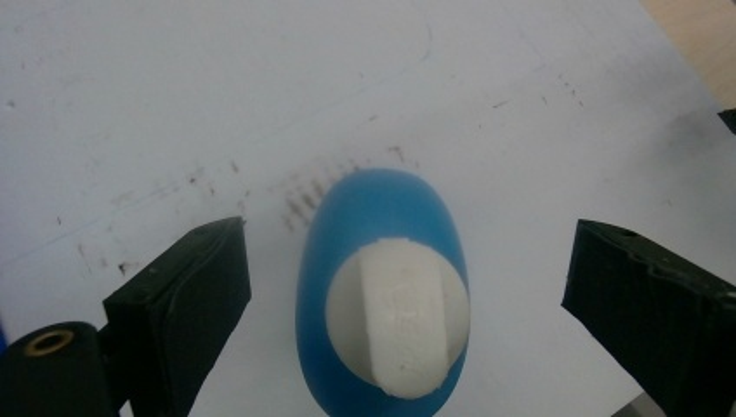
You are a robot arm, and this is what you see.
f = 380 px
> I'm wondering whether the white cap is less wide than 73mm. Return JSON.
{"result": true}
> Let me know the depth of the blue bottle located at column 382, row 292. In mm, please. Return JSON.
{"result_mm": 78}
